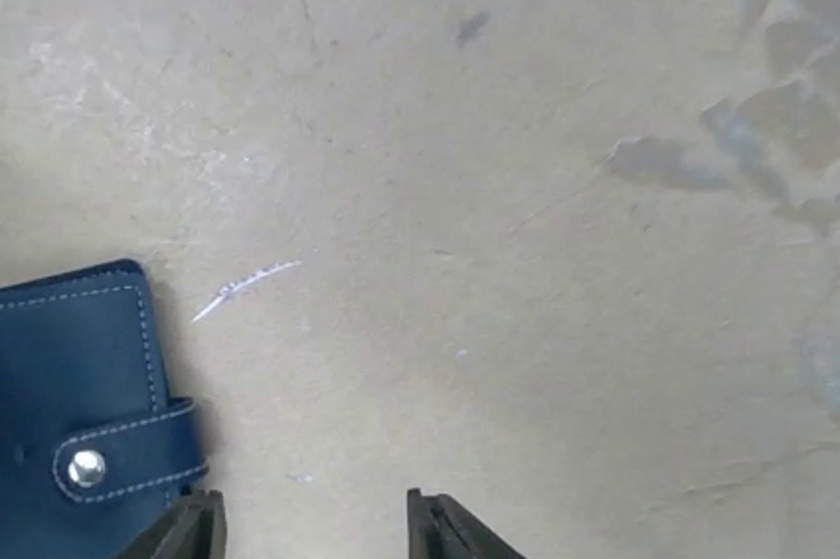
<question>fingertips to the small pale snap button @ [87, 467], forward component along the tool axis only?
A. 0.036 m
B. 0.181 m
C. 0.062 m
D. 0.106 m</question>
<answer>C.</answer>
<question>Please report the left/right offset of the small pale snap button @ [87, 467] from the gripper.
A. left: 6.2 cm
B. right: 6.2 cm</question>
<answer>A.</answer>
